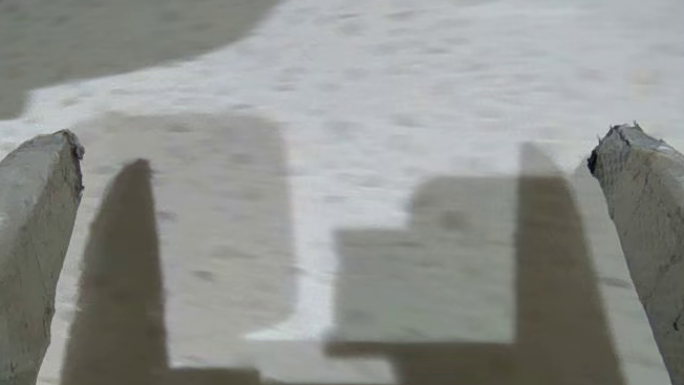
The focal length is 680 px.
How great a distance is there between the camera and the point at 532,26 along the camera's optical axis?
0.175 m

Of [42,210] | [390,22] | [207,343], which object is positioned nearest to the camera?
[42,210]

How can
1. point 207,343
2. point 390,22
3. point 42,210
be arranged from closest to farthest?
point 42,210 < point 207,343 < point 390,22

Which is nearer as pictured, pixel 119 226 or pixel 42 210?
pixel 42 210

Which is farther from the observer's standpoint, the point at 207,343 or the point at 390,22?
the point at 390,22

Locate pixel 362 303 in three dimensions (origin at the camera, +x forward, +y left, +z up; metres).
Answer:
(0.145, -0.004, -0.024)

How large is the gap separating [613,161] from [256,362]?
80 millimetres

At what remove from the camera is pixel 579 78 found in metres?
0.169

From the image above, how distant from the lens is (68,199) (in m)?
0.124

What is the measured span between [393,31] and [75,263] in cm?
9.5

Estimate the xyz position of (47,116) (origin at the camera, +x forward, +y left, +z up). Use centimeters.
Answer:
(15.7, 7.0, 1.8)

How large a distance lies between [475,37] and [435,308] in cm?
7.0

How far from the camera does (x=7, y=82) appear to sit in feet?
0.525

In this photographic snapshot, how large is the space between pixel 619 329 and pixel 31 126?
13.8 cm

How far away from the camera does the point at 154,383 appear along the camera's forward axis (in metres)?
0.135

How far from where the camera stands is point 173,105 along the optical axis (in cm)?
16.1

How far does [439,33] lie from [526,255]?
0.060 metres

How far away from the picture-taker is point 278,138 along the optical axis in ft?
0.523

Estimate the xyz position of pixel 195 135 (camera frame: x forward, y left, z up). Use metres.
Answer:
(0.158, 0.034, 0.013)

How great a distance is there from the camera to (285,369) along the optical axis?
0.454ft

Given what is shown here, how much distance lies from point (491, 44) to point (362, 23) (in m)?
0.032

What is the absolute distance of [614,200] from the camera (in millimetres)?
134
